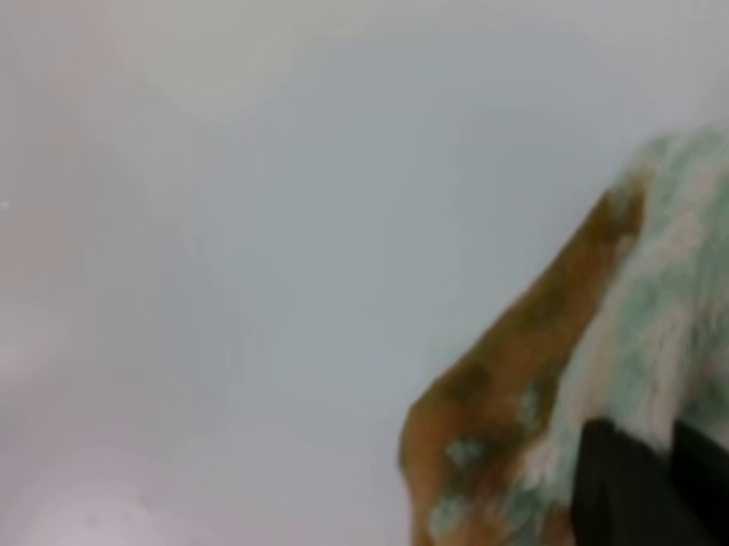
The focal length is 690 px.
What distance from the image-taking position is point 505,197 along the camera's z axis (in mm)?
146

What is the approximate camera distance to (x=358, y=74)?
0.156 metres

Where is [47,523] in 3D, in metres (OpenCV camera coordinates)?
(-0.068, 0.052, 0.156)

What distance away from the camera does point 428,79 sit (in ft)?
0.499

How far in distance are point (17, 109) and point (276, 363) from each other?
9.3 centimetres

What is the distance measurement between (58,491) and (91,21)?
4.45 inches

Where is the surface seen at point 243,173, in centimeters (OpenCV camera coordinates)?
(-2.5, -2.7, 15.8)

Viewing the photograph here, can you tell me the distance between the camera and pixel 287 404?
5.84 inches

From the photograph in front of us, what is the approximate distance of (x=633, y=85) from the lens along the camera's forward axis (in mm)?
146

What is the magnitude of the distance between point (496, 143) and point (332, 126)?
3.6 centimetres

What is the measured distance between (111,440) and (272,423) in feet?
0.124

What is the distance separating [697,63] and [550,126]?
32 mm

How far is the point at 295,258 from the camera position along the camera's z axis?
0.500 feet

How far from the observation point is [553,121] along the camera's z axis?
147mm

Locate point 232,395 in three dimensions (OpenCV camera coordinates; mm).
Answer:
(-26, 22, 151)

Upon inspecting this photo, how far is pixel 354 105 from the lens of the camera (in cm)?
15.5

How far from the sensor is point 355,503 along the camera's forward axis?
14.3 centimetres

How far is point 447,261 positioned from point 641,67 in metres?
0.057
